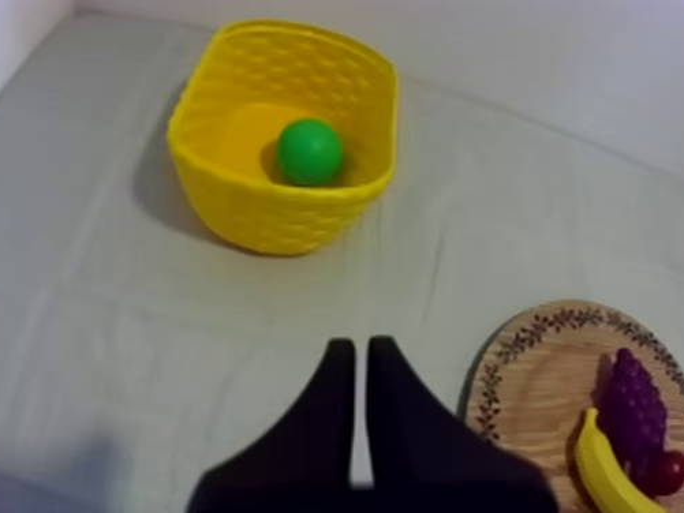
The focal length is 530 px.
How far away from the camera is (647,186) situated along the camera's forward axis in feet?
2.28

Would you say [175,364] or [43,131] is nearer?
[175,364]

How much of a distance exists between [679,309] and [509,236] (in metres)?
0.25

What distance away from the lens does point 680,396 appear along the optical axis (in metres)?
0.49

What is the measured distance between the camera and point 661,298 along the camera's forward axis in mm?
576

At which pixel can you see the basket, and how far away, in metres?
[279, 224], 0.455 metres

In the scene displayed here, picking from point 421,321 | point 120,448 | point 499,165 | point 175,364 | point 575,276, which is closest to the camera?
point 120,448

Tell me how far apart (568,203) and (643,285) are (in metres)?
0.14

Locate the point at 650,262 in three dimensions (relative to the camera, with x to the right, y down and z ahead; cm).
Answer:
(40.3, 0.7, 60.8)

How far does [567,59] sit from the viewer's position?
0.63 metres

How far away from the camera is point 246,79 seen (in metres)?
0.55

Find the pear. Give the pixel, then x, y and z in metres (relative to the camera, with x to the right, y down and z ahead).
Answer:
(309,152), at (-0.032, -0.101, 0.505)

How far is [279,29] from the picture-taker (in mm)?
518

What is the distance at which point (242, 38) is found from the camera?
1.673 feet

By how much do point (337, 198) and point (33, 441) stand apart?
1.085ft

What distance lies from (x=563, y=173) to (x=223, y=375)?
1.673 ft

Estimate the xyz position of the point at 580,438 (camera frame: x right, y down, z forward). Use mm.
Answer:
(225, 172, 442)

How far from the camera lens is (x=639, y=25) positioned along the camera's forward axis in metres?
0.56

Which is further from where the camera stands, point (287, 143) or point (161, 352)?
point (287, 143)
